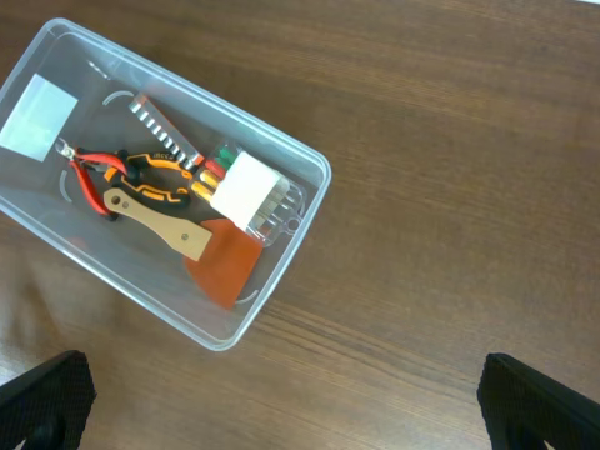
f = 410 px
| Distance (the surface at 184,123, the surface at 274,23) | 6 inches |
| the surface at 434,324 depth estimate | 16 inches |
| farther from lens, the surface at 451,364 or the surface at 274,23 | the surface at 274,23 |
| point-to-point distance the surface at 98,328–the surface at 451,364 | 15 inches |
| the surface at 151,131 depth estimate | 18 inches |
